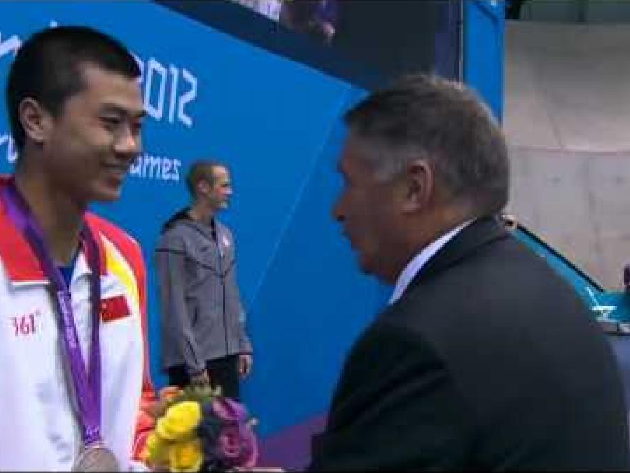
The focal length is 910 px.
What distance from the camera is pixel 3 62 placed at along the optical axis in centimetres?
301

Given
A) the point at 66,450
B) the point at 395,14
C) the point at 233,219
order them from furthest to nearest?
the point at 395,14 > the point at 233,219 > the point at 66,450

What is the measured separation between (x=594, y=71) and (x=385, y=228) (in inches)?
779

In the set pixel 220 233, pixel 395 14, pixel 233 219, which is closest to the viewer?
pixel 220 233

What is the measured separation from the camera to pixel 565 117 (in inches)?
768

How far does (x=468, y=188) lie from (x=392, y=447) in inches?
13.1

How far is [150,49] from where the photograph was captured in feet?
12.6

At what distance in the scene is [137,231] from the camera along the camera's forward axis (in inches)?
152

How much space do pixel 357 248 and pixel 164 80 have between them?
2.92 m

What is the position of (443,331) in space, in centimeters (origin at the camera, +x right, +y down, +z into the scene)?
(13, 10, 95)

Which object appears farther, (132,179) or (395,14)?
(395,14)

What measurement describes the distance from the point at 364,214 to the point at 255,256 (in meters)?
3.66

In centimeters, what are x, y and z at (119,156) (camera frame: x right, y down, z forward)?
(-30, -12, 138)

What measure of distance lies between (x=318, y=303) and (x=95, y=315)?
4201 millimetres

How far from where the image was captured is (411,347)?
948 millimetres

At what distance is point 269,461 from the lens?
12.6ft

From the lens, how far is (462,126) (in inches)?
43.0

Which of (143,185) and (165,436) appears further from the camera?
(143,185)

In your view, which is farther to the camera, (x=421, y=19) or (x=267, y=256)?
(x=421, y=19)

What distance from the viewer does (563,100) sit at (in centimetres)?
1961

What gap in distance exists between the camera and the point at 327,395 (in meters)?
5.91

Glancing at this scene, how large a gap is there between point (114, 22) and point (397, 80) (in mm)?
2693

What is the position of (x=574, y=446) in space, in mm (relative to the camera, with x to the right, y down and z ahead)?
(281, 228, 1000)
